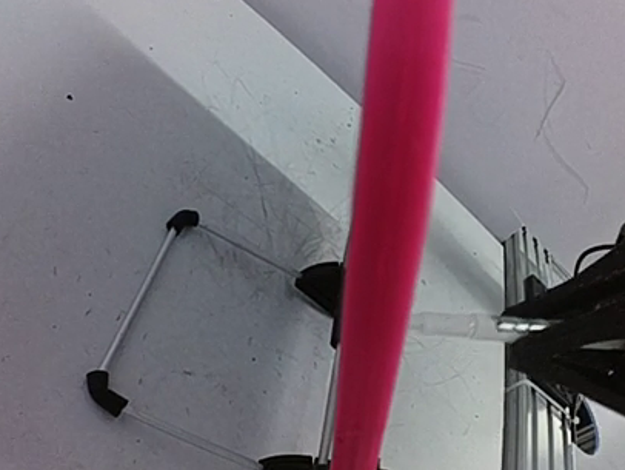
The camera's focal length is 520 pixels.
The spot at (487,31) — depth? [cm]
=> 60.8 centimeters.
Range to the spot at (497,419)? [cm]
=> 45.4 centimeters.
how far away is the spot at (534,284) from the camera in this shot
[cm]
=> 64.0 centimeters.
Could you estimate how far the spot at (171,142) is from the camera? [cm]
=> 39.7 centimeters.
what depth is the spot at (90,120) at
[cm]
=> 35.2 centimeters.
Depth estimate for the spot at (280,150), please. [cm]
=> 49.1 centimeters.
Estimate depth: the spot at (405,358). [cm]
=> 42.4 centimeters.
